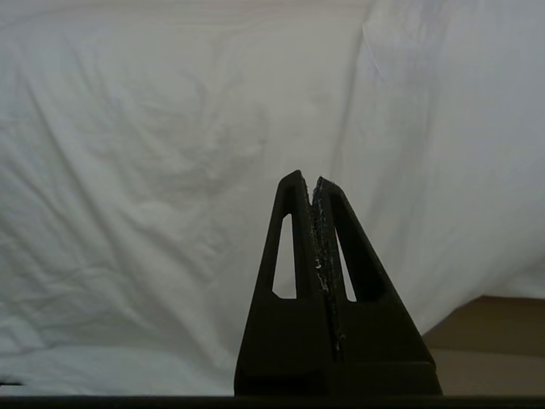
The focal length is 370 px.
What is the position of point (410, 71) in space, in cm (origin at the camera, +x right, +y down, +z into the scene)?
(13.2, -12.7, 34.2)

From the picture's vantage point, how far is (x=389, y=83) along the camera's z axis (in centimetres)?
34.8

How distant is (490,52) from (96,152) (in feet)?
1.33

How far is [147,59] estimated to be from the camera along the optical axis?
41.0 centimetres

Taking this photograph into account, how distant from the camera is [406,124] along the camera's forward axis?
1.109 feet

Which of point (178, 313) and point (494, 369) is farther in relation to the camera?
point (494, 369)

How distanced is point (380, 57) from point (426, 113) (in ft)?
0.24

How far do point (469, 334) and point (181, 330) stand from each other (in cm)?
56.2

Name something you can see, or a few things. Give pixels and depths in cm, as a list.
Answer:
- draped duvet [147,188]: 40.1 cm

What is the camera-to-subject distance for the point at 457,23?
344mm

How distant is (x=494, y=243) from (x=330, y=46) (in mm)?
257

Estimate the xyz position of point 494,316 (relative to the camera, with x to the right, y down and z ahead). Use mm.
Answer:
(427, 215, 682)

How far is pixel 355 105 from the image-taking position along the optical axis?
361mm

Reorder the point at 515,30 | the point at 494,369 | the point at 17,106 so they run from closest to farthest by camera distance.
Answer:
1. the point at 515,30
2. the point at 17,106
3. the point at 494,369

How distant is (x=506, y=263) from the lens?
1.063ft

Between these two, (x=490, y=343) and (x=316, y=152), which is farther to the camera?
(x=490, y=343)

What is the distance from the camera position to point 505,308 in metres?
0.68

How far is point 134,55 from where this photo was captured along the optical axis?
16.25 inches
